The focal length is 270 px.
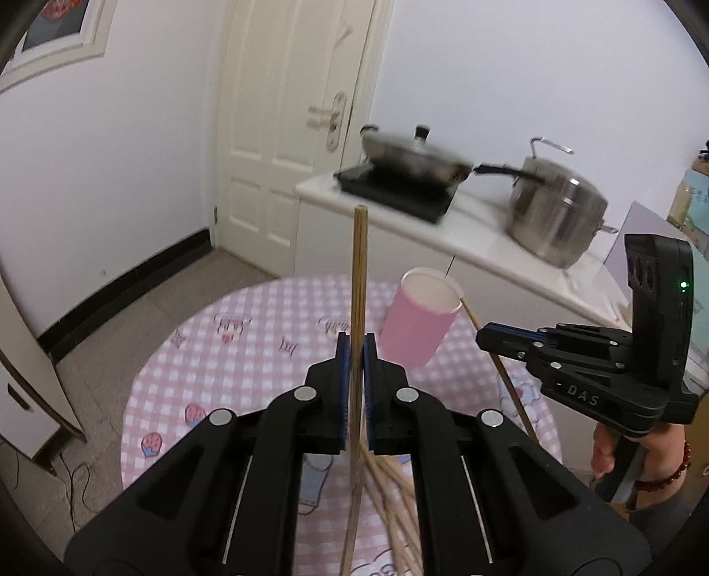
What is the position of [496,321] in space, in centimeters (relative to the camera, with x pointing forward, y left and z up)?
(56.0, -31.6, -10.7)

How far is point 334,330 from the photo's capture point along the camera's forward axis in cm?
38.2

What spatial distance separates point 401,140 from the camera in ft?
2.322

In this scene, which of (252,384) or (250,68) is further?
(250,68)

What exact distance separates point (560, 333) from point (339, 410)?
0.184 meters

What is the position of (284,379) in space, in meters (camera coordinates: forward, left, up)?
(0.301, 0.086, -0.126)

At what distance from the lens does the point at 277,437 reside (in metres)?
0.058

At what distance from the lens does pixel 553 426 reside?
0.913 feet

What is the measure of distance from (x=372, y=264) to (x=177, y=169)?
1.331m

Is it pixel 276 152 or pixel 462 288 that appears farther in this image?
pixel 276 152

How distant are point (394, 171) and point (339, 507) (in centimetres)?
66.5

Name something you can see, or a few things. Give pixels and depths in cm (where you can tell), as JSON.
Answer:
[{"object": "bench", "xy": [265, 336], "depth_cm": 34.8}, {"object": "wooden chopstick", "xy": [359, 275]}]

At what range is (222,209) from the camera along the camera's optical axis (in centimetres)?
149.9

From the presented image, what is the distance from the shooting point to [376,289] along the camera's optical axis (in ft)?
1.564

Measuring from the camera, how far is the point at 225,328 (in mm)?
340

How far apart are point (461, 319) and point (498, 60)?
870mm

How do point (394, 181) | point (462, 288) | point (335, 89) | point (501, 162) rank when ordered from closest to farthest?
point (462, 288) < point (394, 181) < point (501, 162) < point (335, 89)

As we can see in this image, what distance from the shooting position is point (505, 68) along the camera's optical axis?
62.7 centimetres
